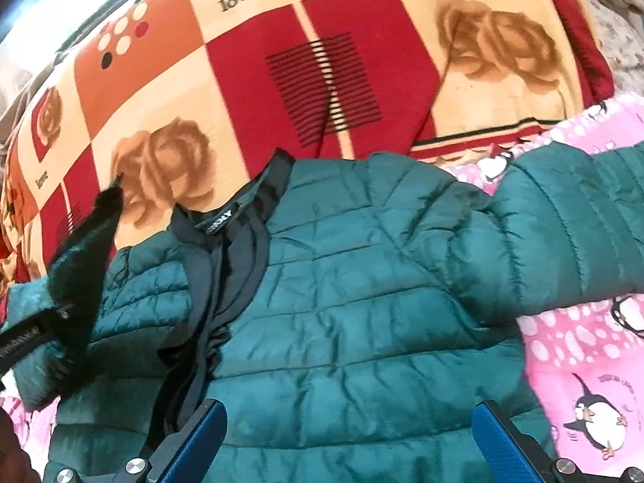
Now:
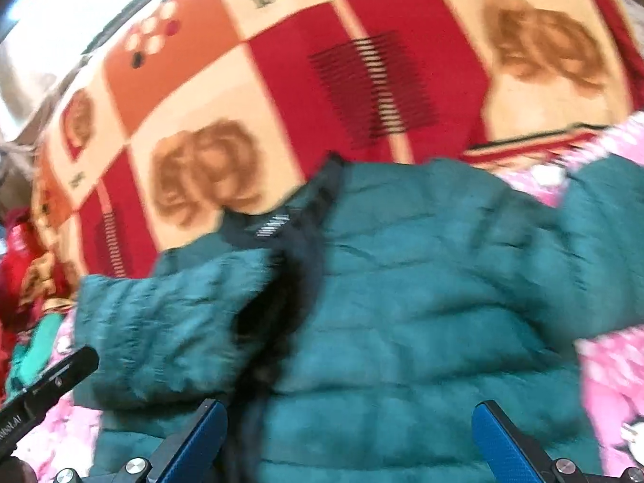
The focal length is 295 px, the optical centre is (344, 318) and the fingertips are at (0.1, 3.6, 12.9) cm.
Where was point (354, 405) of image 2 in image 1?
[285, 387]
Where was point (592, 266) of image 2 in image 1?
[530, 244]
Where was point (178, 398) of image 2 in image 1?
[122, 386]
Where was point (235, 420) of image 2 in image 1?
[175, 405]
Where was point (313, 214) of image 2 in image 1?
[258, 209]
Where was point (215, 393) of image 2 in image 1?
[158, 382]
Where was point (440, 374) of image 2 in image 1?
[372, 355]
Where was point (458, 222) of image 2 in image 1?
[397, 211]
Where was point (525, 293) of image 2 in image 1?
[459, 273]
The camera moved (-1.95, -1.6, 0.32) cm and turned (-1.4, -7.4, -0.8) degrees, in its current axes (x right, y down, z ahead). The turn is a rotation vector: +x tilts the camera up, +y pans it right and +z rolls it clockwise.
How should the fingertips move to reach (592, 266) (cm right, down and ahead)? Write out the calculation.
Match in image 1: (530, 244)
Lens distortion: large, but it mostly cancels out here
Corrected for the turn = (530, 244) rotated by (1.4, 7.4, 0.8) degrees = (591, 232)
Shift in y = 232 - 266 = -34 px
Pixels from centre = 232 - 318 = -86 px
Depth = (focal length · move down - pixels from centre · move ahead) / shift = (295 · (-1.6) - (-86) · 0.32) / (-34) = (-472 - (-27.52)) / (-34) = -444.48 / (-34) = 13.1 cm
Right of the camera ≈ 15.2 cm
Down from the camera ≈ -3.2 cm
From the fingertips = (right, down, depth) - fingertips = (15.2, -3.2, 13.1) - (0.1, 3.6, 12.9) = (15.1, -6.8, 0.2) cm
Between the fingers? no
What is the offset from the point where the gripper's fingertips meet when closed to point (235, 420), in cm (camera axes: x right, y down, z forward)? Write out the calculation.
Match in image 1: (175, 405)
Lens distortion: too large to triangulate
Depth by eye ≈ 18.3 cm
Right of the camera ≈ -7.4 cm
Down from the camera ≈ 6.9 cm
From the fingertips = (right, down, depth) - fingertips = (-7.4, 6.9, 18.3) - (0.1, 3.6, 12.9) = (-7.5, 3.3, 5.4) cm
Between the fingers? no
